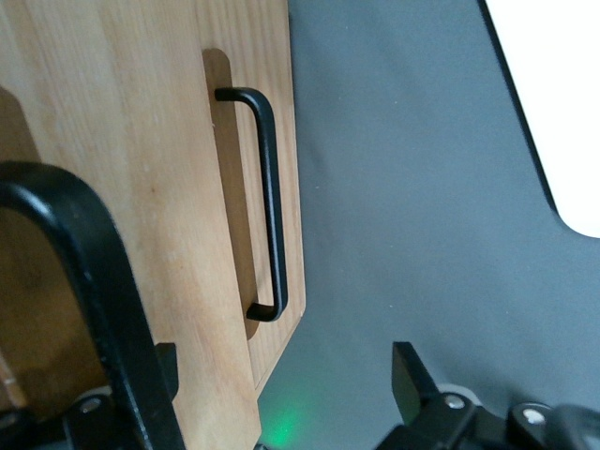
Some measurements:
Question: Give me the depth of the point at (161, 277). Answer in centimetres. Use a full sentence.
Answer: Along the camera's viewing axis, the point at (161, 277) is 16.1 cm out.

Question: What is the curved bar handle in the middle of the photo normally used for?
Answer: Pulling something open or shut

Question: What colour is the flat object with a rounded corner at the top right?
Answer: The flat object at the top right is white.

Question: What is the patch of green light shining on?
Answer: The green light is on the grey surface next to the wooden panel.

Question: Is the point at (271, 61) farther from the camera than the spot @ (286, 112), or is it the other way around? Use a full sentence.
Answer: When the point at (271, 61) and the spot @ (286, 112) are compared by camera distance, the farther is the spot @ (286, 112).

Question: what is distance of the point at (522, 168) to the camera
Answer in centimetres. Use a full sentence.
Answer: The point at (522, 168) appears at a camera distance of 29.8 cm.

